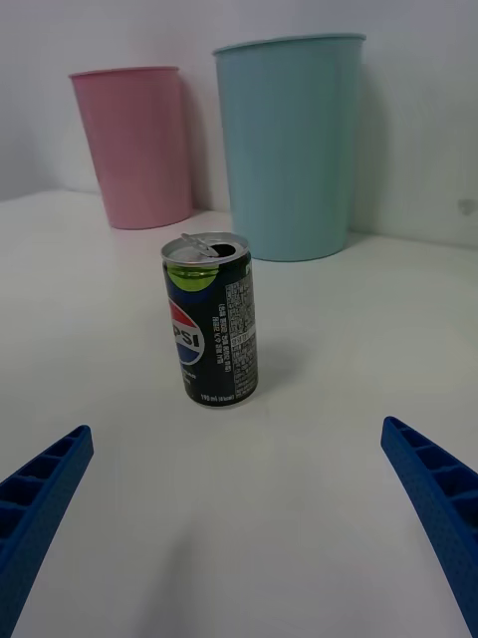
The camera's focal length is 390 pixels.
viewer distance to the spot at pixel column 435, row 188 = 464 mm
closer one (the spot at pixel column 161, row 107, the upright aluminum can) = The upright aluminum can
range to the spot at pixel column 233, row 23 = 530 mm
